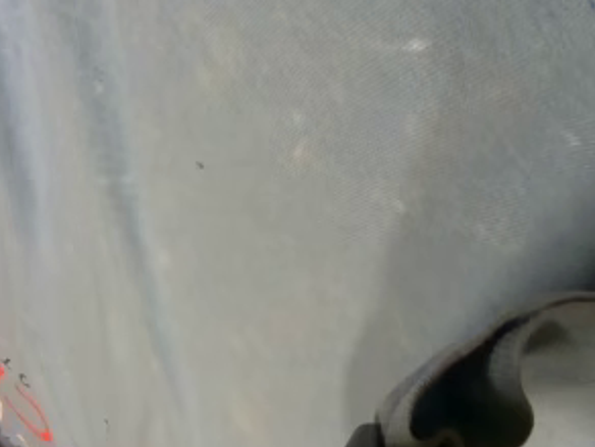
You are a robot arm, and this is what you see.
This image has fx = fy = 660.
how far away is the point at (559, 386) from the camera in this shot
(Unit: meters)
From the lens, the point at (559, 386) is about 0.136 m away.

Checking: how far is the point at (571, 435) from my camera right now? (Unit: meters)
Relative to the camera, the point at (571, 435) sits at a depth of 0.142 m.

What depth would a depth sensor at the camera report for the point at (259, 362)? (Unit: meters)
In this image, the depth of the point at (259, 362) is roughly 0.221 m.

